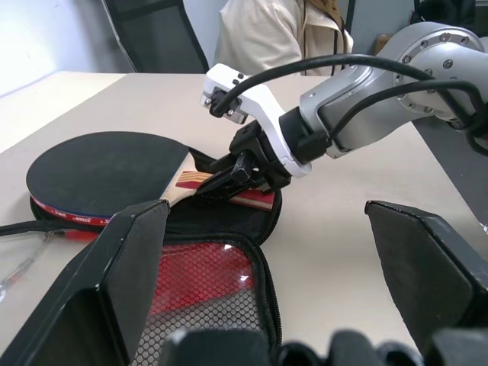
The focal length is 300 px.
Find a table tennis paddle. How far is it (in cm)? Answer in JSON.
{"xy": [95, 174], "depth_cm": 30.7}
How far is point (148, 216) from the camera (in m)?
0.084
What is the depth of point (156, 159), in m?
0.335
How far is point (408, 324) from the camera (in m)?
0.079
